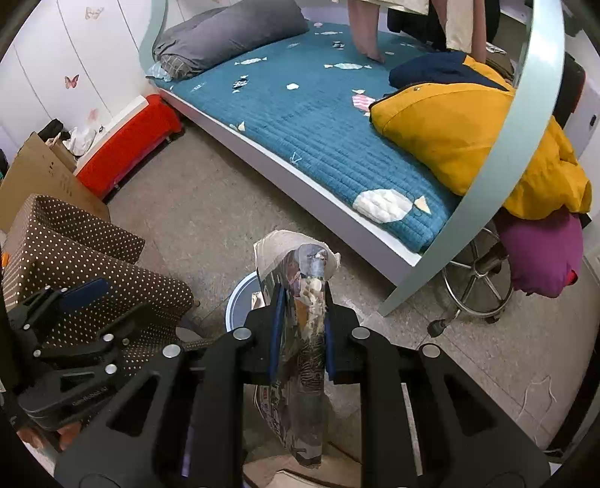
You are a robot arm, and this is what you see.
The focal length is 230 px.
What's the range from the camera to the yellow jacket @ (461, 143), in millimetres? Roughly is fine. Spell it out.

two hundred fifty-five millimetres

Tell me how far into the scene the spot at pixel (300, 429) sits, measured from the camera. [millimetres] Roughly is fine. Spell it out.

seventy-nine millimetres

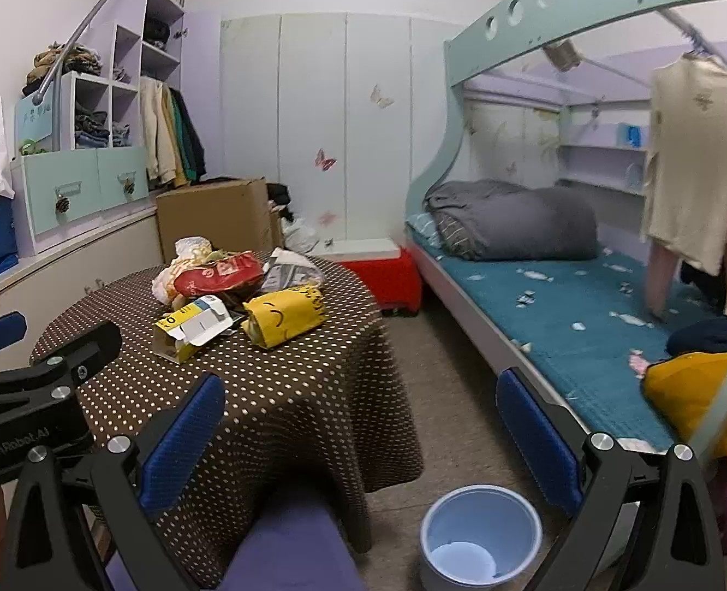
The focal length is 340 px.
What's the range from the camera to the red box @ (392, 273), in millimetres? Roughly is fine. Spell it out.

one thousand seven hundred seventy-six millimetres

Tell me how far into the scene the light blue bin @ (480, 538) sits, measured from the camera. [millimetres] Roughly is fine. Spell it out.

six hundred forty-four millimetres

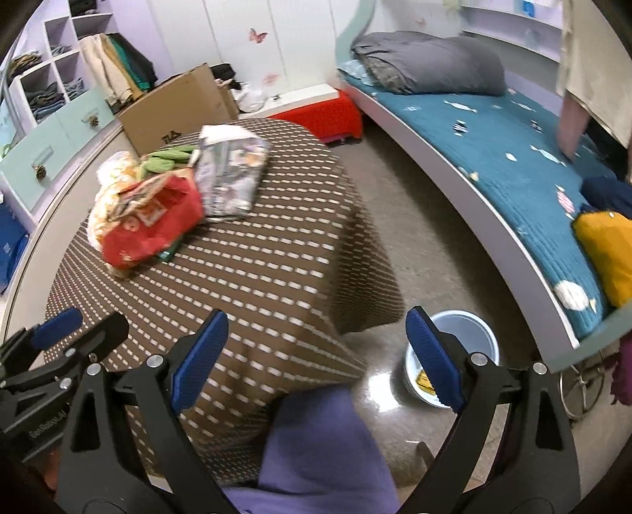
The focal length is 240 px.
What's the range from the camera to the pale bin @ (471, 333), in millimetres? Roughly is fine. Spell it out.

five hundred twenty-six millimetres

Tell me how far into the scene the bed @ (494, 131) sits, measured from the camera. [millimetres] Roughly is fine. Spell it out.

seven hundred seventeen millimetres

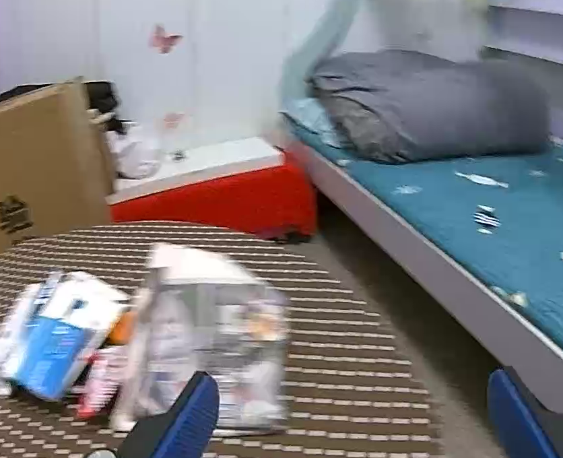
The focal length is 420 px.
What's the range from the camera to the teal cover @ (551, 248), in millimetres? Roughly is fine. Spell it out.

eight hundred seventeen millimetres

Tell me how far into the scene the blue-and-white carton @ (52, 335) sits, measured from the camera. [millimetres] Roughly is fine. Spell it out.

two hundred forty-eight millimetres

